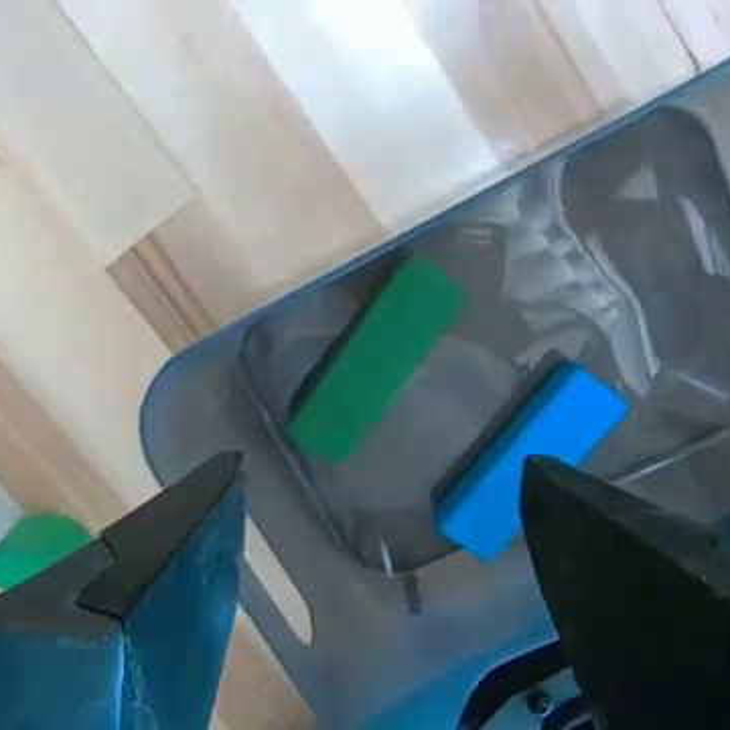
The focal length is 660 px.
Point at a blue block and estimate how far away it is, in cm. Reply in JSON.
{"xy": [570, 414], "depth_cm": 22.2}
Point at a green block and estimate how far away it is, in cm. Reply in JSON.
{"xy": [404, 321], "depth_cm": 21.5}
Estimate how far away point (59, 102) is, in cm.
21.5
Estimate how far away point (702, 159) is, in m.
0.214
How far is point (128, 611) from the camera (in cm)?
6.1
